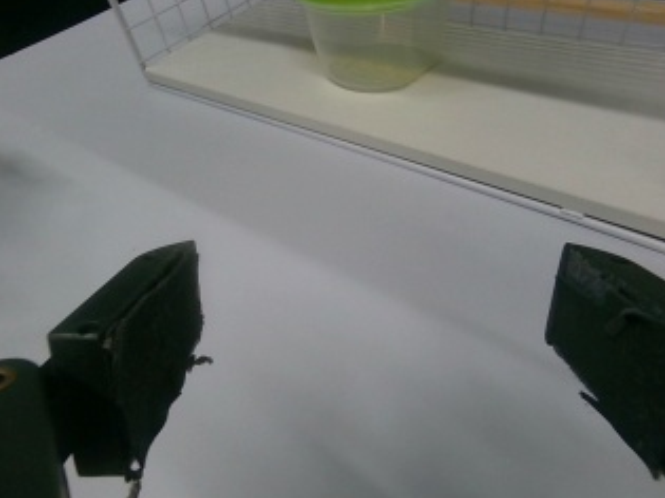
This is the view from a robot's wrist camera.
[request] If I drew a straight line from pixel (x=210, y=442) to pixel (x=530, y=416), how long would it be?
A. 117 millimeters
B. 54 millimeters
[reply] A.
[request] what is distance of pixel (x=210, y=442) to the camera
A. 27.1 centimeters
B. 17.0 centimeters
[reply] B.
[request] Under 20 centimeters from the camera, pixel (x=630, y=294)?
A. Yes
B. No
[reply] A.
